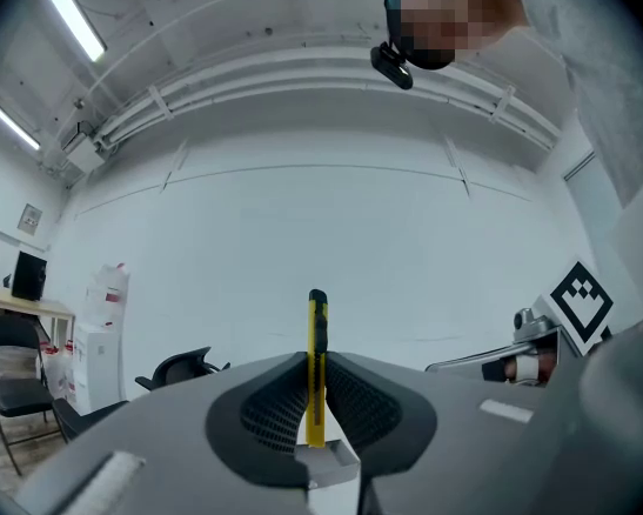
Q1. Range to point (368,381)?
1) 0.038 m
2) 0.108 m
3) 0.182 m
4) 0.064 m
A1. 4)

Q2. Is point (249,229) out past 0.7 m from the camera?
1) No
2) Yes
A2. 2)

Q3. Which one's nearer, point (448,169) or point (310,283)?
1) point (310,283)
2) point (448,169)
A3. 1)

